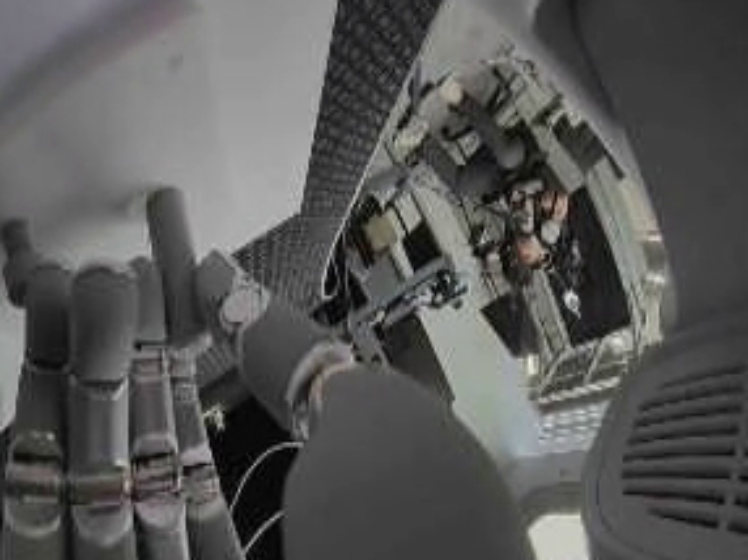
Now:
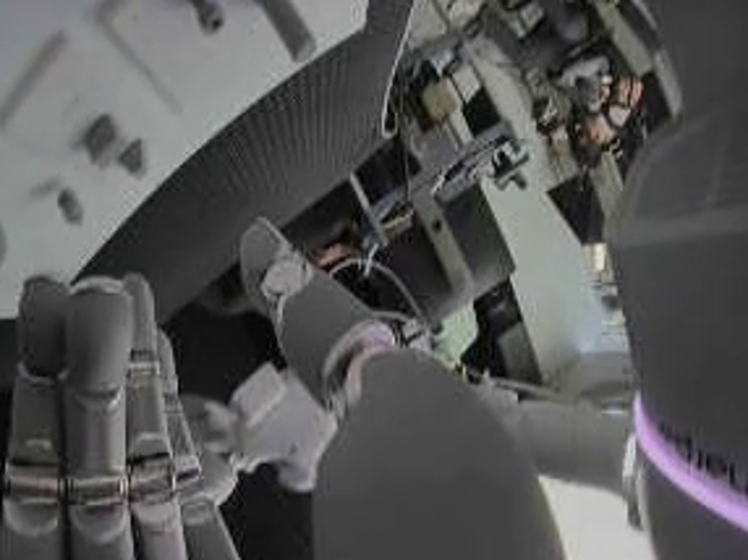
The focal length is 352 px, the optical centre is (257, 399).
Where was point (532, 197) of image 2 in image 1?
[467, 316]
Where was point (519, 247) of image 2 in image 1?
[455, 363]
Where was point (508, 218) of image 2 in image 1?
[445, 345]
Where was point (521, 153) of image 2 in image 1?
[460, 285]
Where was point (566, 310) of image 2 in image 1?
[501, 419]
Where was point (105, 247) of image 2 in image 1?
out of view
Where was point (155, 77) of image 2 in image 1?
out of view
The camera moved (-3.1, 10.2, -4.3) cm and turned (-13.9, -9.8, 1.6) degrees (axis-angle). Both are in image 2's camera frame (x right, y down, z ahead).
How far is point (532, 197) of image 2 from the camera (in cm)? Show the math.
Match in image 1: (467, 316)
Lens distortion: too large to triangulate
Depth ≈ 242.6 cm
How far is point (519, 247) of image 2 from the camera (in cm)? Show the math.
Match in image 1: (455, 363)
Lens distortion: too large to triangulate
Depth ≈ 270.8 cm
